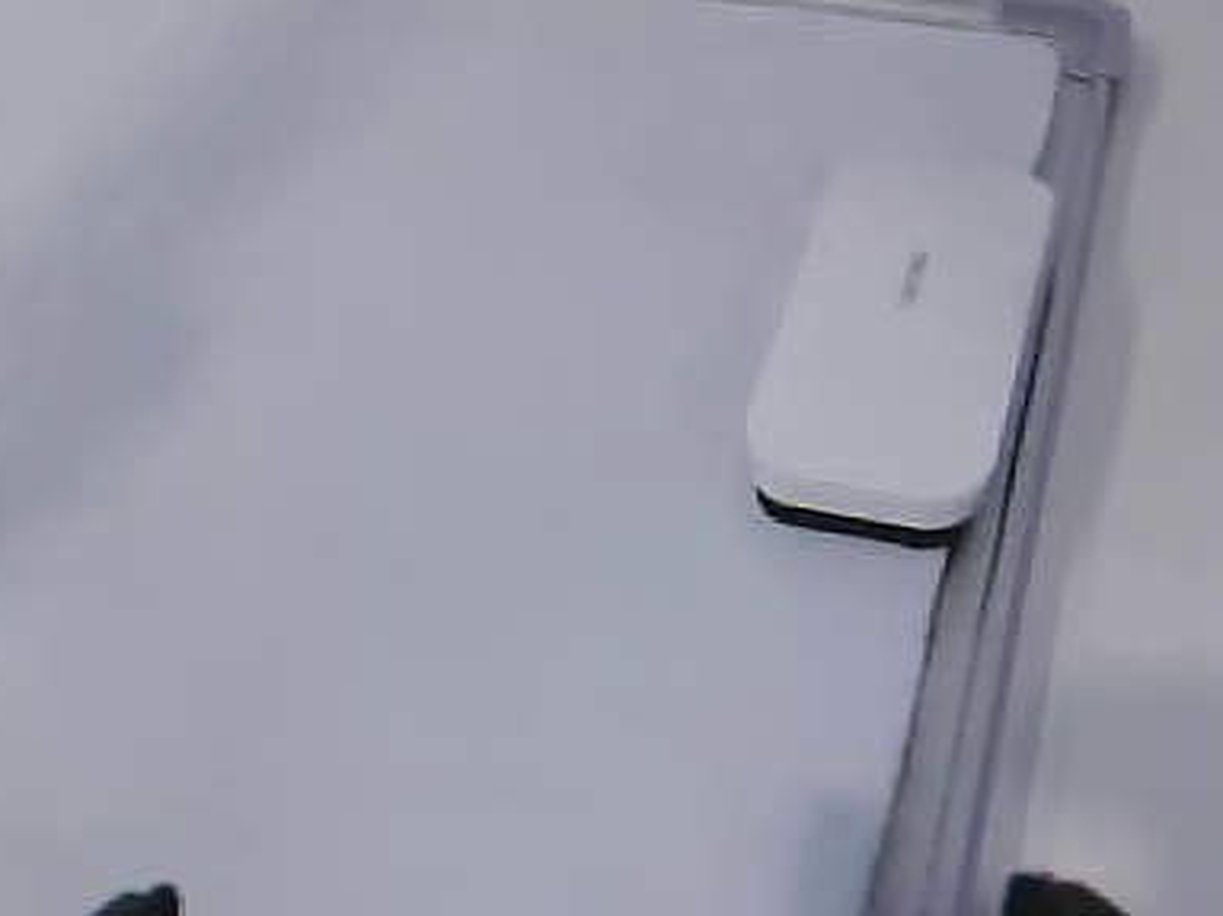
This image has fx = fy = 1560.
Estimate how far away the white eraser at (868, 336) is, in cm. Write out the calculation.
Physical size: about 6.2 cm
Edges: (783, 315), (1016, 373)
Apparent size = sqrt((1016 - 783)^2 + (373 - 315)^2) = 240 px
Distance from the camera = focal length * physical size / apparent size = 1560 * 6.2 / 240 = 40.3 cm
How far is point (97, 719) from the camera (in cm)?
38.4
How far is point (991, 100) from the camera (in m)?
0.512
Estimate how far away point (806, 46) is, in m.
0.542
